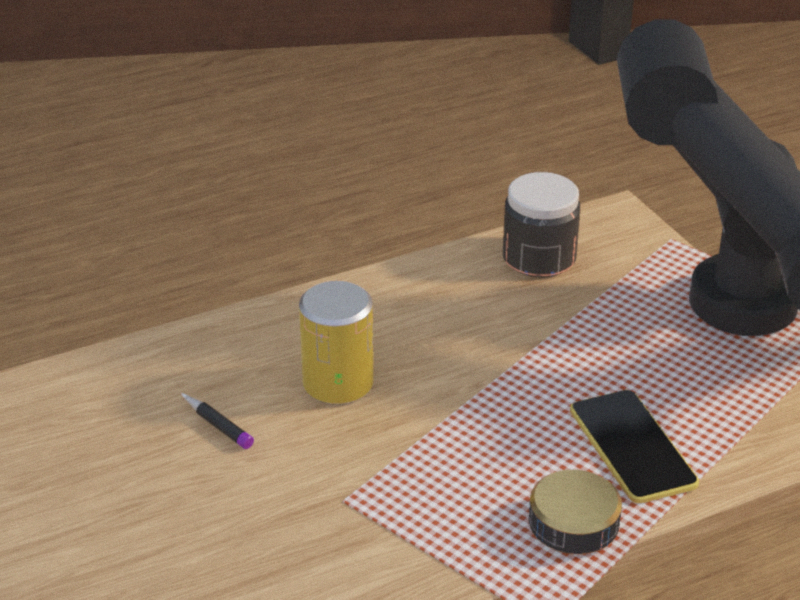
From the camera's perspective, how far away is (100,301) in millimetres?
3275

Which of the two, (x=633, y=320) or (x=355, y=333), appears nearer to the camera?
(x=355, y=333)

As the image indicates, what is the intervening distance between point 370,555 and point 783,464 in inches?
16.65

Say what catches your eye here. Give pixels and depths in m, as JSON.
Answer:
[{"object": "can", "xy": [575, 512], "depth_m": 1.435}, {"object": "phone", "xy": [634, 446], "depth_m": 1.547}]

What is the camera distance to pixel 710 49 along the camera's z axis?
13.713 feet

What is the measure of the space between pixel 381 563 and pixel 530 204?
19.39 inches

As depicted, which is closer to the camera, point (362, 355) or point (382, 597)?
point (382, 597)

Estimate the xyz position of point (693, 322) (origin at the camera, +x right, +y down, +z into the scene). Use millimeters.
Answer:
(323, 25, 1723)

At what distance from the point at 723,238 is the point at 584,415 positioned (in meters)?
0.265

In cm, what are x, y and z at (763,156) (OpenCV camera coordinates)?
(35.4, -14.0, 152.6)

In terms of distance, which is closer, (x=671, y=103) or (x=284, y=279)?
(x=671, y=103)

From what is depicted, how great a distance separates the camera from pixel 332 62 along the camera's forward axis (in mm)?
4120

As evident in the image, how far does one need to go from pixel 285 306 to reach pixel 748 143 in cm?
54.1

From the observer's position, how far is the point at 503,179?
144.04 inches

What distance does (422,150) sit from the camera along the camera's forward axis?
3763mm

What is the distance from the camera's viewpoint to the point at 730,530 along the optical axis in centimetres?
273.8

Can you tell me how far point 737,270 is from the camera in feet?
5.525

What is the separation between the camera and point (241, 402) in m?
1.617
